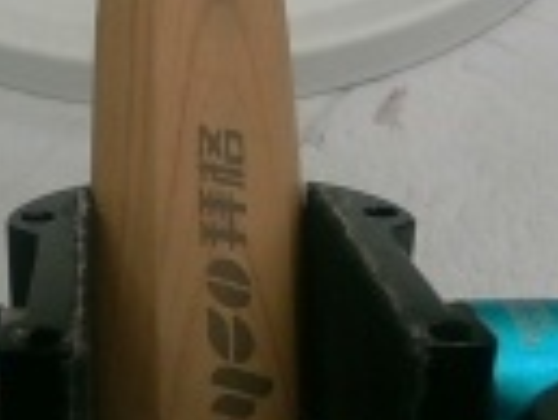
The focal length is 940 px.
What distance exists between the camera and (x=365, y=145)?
7.53 inches

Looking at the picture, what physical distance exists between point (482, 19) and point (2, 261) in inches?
4.38

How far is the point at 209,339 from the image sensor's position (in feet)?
0.291

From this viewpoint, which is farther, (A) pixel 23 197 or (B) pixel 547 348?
(A) pixel 23 197

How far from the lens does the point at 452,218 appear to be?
0.182m

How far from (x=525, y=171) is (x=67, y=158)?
88 millimetres

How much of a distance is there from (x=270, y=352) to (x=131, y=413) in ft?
0.047

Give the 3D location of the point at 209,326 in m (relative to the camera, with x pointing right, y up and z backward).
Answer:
(-0.007, -0.011, -0.089)

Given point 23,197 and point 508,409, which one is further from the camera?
point 23,197

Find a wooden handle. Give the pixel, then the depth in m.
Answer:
(201, 214), 0.092 m

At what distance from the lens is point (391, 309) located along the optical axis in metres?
0.077

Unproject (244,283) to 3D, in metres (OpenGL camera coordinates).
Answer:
(-0.004, -0.007, -0.092)

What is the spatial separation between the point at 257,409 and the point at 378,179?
104mm

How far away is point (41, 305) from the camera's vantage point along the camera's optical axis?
0.073 meters

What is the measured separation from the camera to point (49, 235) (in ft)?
0.282

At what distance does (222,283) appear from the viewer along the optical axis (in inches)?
3.58

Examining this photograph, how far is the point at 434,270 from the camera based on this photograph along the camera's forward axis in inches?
6.87
